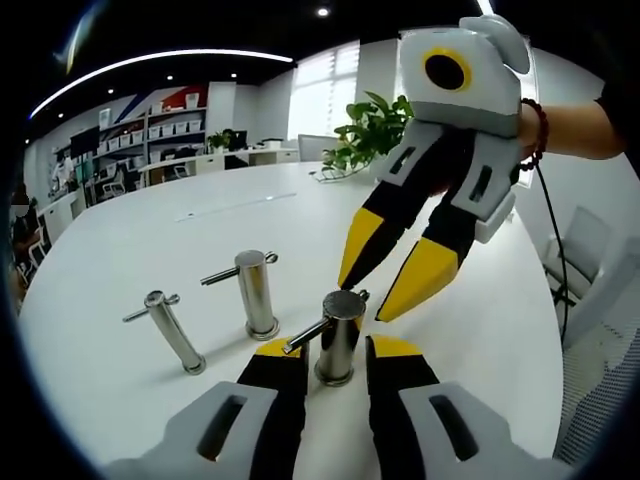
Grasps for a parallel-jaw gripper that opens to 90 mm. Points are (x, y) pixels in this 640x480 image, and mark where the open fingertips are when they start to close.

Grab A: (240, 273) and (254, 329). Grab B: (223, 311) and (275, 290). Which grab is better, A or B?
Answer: A

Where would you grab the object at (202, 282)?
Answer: [[230, 288], [282, 307]]

